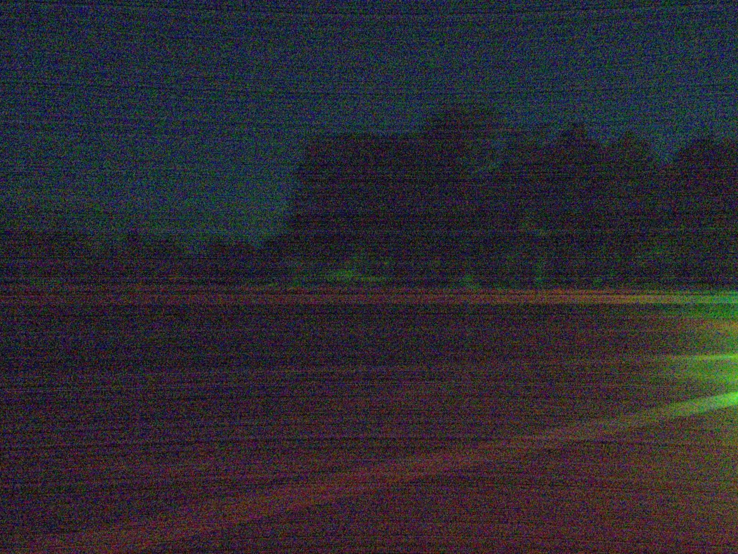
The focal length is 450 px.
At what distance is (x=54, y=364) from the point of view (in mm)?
6825

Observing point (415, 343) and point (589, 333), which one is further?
point (589, 333)

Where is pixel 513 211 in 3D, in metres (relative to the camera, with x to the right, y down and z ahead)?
(11.23, -4.87, 34.52)

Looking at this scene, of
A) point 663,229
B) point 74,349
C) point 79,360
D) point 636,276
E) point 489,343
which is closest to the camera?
point 79,360

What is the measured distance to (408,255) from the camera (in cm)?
4054

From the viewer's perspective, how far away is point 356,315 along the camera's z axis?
575 inches

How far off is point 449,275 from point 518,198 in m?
8.77

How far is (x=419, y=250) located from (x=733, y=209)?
27.2 meters

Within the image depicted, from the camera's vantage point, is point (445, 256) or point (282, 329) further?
point (445, 256)

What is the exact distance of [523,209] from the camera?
33620mm

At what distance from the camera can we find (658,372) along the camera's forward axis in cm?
675

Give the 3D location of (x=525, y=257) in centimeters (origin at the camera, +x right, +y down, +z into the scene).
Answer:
(1306, -158, 3716)

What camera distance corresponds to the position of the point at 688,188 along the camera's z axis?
42741mm

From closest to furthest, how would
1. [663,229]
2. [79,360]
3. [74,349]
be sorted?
1. [79,360]
2. [74,349]
3. [663,229]

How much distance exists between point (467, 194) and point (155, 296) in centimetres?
2520

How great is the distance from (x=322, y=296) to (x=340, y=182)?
20769 mm

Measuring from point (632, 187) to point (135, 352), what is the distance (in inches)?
1410

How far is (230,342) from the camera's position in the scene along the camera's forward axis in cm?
904

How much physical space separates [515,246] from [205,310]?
83.8ft

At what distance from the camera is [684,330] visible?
12.4m

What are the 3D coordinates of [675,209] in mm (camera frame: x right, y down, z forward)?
(29872, -6311, 42217)

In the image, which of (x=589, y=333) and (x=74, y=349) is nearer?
(x=74, y=349)

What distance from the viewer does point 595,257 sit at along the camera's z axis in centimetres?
3883
